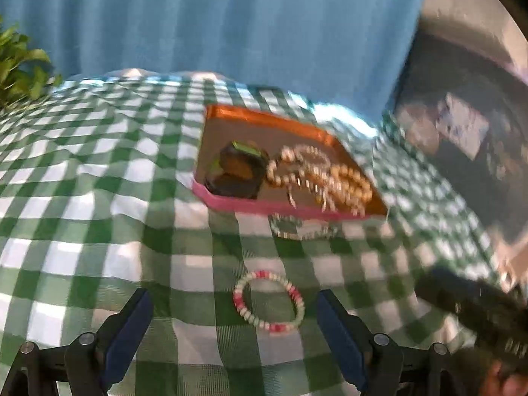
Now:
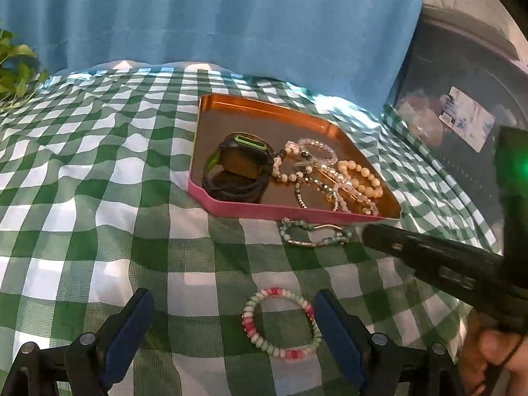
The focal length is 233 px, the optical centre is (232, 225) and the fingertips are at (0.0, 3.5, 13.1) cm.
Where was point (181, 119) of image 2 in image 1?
[187, 126]
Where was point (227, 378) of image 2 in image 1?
[218, 344]
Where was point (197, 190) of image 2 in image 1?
[200, 188]
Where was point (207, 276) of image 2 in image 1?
[205, 259]
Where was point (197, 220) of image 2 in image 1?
[199, 213]
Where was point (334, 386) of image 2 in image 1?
[315, 362]
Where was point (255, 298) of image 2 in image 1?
[245, 278]
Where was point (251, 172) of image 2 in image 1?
[247, 174]
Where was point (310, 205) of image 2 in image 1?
[300, 204]
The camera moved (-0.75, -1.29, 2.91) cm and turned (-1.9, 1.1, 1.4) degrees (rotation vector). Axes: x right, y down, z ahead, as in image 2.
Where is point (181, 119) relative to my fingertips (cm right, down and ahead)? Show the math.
Same point in image 1: (187, 126)
Lens distortion: too large to triangulate
Estimated depth ≈ 28.6 cm
Right of the camera ≈ -7.0 cm
Down from the camera ≈ -14.4 cm
Offset = (right, down, depth) - fingertips = (-7.0, -14.4, 28.6) - (0.0, 3.5, 13.1) = (-7.0, -17.9, 15.5) cm
If I closed now, would that point be between the fingertips? no
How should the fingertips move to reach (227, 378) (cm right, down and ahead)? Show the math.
Same point in image 1: (218, 344)
Lens distortion: too large to triangulate
Estimated depth ≈ 11.1 cm
Right of the camera ≈ -0.3 cm
Down from the camera ≈ 8.6 cm
Offset = (right, down, depth) - fingertips = (-0.3, 8.6, 11.1) - (0.0, 3.5, 13.1) = (-0.3, 5.1, -2.0) cm
If I closed now, would that point be between the fingertips? no
